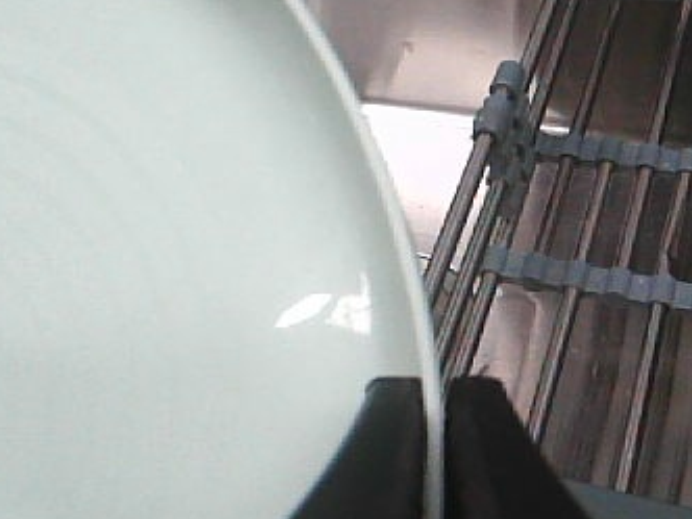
(1) Find the depth of the spot at pixel column 538, row 278. Use cm. Answer in a sentence.
Solution: In this image, the depth of the spot at pixel column 538, row 278 is roughly 42.8 cm.
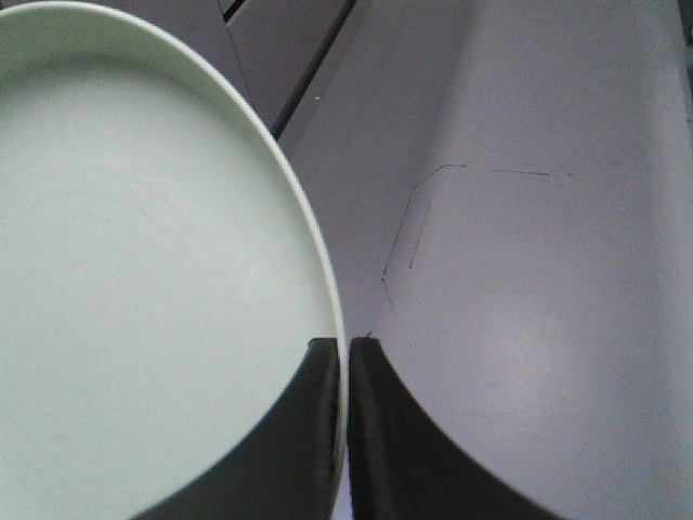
(2) Find the depth of the spot at pixel column 178, row 459. Use cm. Answer in a sentence.
Solution: In this image, the depth of the spot at pixel column 178, row 459 is roughly 15.9 cm.
